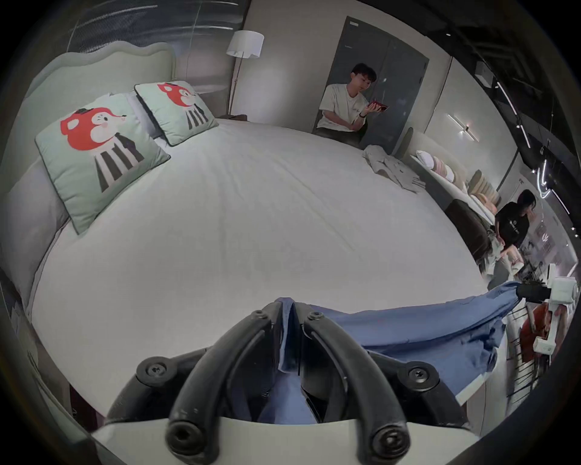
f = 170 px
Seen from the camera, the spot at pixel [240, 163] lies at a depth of 54 centimetres.
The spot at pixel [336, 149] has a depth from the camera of 92 centimetres.
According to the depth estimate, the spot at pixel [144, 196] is 35 centimetres from the camera.
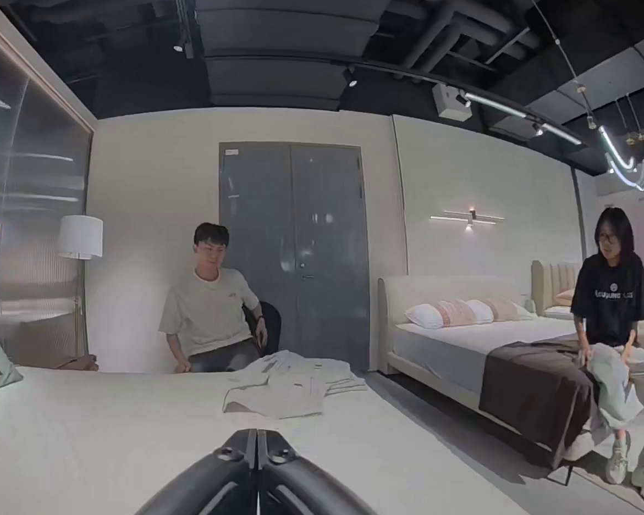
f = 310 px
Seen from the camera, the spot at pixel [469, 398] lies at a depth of 165 centimetres.
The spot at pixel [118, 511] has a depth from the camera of 30 centimetres.
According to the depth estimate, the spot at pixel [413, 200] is 333 centimetres from the camera.
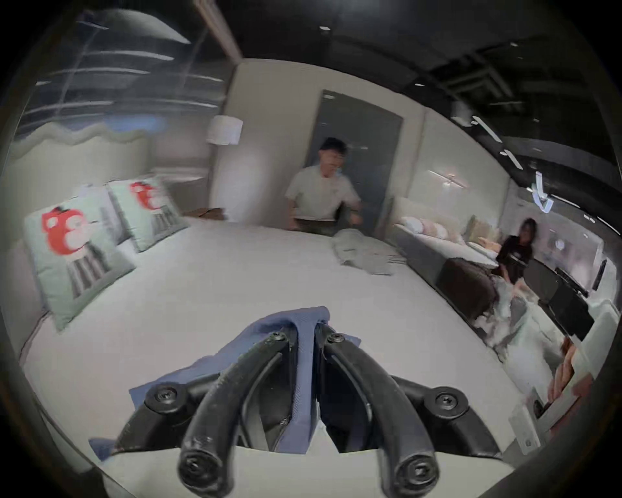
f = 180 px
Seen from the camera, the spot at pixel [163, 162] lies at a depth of 127 centimetres.
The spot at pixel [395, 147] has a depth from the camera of 255 centimetres.
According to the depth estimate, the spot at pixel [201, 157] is 192 centimetres from the camera.
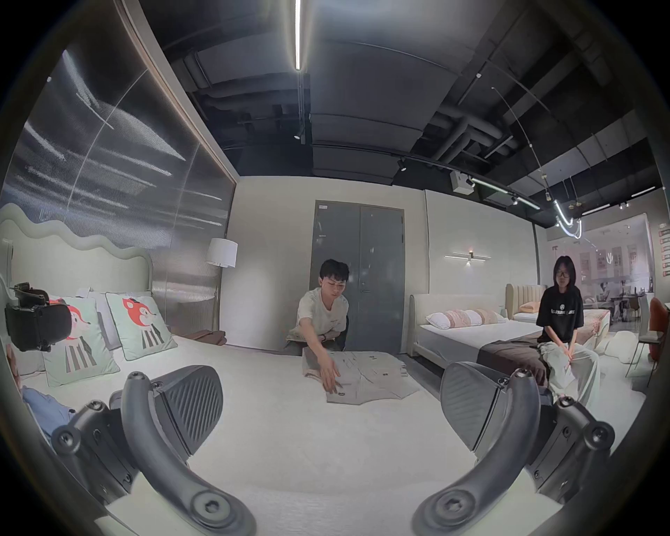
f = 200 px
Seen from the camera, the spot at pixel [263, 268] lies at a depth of 278 centimetres.
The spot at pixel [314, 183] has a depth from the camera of 301 centimetres.
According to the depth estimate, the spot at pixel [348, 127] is 192 centimetres from the camera.
